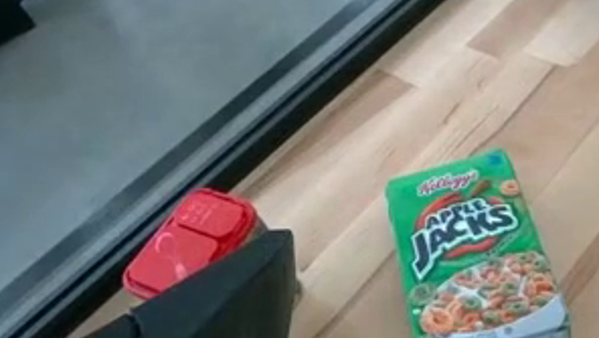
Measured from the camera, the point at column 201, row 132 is 2.13 m away.
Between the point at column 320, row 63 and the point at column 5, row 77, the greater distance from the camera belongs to the point at column 5, row 77.
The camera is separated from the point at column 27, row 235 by 2.08 m.
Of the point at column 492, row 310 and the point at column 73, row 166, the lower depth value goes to the point at column 492, row 310.
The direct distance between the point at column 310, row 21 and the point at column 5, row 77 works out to 1.25 m.
